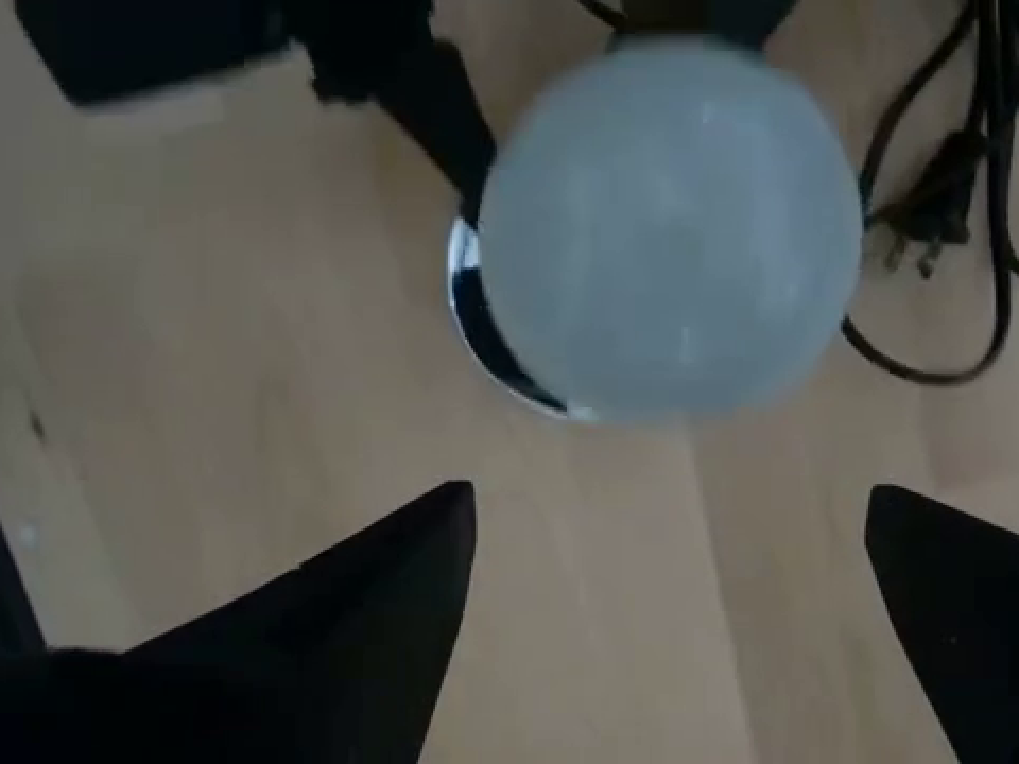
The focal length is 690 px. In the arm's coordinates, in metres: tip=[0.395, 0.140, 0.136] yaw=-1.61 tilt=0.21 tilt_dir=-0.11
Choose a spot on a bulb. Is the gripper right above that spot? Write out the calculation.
Bulb: pixel (669, 221)
Spot straight below the gripper: (630, 376)
Offset right in the image ≈ 0.000 m
Offset up in the image ≈ 0.044 m
Image right, in the arm's axes = (cos(yaw), sin(yaw)) = (cos(-1.61), sin(-1.61)) = (-0.039, -0.999)
Image up, in the arm's axes = (-sin(yaw), cos(yaw)) = (0.999, -0.039)
Move = offset right × image right + offset up × image up = 0.000 × (-0.039, -0.999) + 0.044 × (0.999, -0.039) = (0.044, -0.002) m
Goal = tip + move = (0.395, 0.140) + (0.044, -0.002) = (0.439, 0.138) m
Length of the move = √(0.044² + (-0.002)²) = 0.044 m
Lined up (within 0.02 m)? 0.044 ≥ 0.02, so no
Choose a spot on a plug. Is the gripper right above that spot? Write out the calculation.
Plug: pixel (928, 221)
Spot straight below the gripper: (630, 376)
Offset right in the image ≈ 0.105 m
Offset up in the image ≈ 0.055 m
Image right, in the arm's axes = (cos(yaw), sin(yaw)) = (cos(-1.61), sin(-1.61)) = (-0.039, -0.999)
Image up, in the arm's axes = (-sin(yaw), cos(yaw)) = (0.999, -0.039)
Move = offset right × image right + offset up × image up = 0.105 × (-0.039, -0.999) + 0.055 × (0.999, -0.039) = (0.051, -0.107) m
Goal = tip + move = (0.395, 0.140) + (0.051, -0.107) = (0.446, 0.033) m
Length of the move = √(0.051² + (-0.107)²) = 0.119 m
Lined up (within 0.02 m)? 0.119 ≥ 0.02, so no
